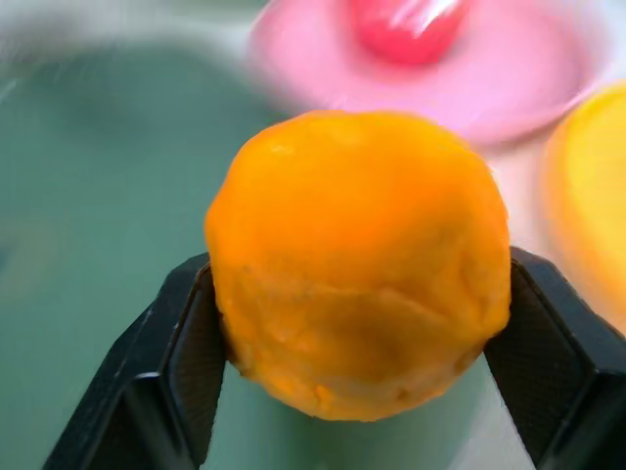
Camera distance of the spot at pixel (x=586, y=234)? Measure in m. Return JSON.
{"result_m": 0.157}
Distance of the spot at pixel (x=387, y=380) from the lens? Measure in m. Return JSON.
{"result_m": 0.066}
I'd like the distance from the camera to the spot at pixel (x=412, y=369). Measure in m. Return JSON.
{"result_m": 0.066}
